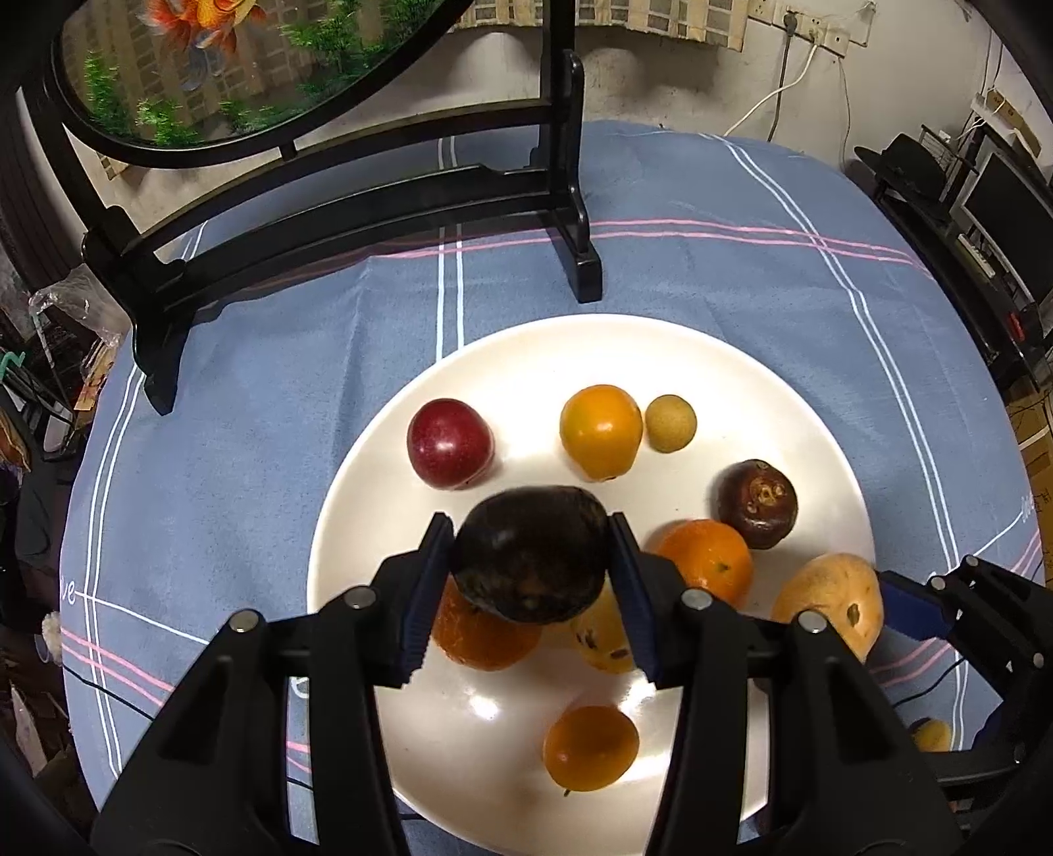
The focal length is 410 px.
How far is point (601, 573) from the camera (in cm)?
10.3
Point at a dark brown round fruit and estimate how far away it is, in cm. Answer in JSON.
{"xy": [532, 563], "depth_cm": 9.7}
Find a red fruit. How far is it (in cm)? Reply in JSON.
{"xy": [449, 443], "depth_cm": 16.0}
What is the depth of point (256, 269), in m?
0.235
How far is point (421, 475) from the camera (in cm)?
16.6
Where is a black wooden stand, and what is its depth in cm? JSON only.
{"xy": [573, 218], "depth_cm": 23.1}
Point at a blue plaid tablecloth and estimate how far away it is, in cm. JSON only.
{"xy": [724, 284], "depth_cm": 24.1}
